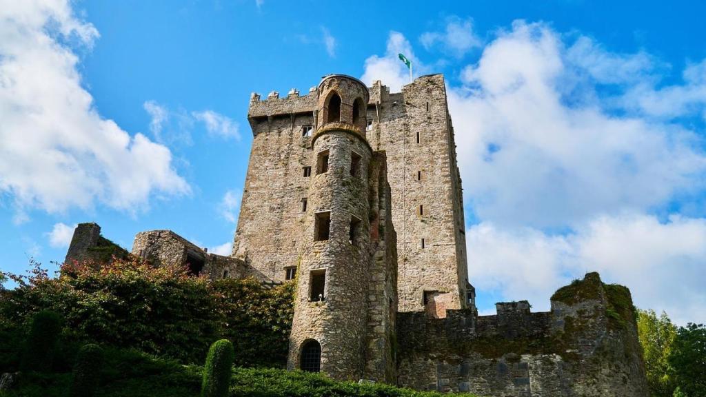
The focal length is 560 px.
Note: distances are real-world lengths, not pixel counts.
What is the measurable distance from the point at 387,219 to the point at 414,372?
20.8ft

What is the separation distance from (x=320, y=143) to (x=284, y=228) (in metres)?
15.4

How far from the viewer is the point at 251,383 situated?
16.4 metres

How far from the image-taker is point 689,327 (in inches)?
1177

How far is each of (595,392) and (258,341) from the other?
12.3m

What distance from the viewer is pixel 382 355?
2038cm

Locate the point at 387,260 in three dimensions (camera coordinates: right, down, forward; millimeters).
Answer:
(1407, 2545, 22984)

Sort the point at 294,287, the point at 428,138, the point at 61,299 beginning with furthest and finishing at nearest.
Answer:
the point at 428,138
the point at 294,287
the point at 61,299

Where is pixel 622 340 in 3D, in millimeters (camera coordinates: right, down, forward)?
(9744, 5153, 20172)

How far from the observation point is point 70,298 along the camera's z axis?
19.3m

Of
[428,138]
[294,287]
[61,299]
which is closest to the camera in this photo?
[61,299]

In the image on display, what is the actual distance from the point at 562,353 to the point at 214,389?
41.5 feet

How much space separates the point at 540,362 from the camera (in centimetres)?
2042

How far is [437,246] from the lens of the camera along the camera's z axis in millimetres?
34281

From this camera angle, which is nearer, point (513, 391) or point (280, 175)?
point (513, 391)

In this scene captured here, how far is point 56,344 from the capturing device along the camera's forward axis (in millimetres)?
16891

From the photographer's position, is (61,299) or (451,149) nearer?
(61,299)

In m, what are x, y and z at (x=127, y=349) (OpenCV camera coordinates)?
(-7.40, 4.97, 18.31)

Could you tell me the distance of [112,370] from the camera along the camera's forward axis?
16.2m

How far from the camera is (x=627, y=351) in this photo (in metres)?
20.2

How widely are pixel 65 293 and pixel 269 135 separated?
25.7m

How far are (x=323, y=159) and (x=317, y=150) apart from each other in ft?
1.56
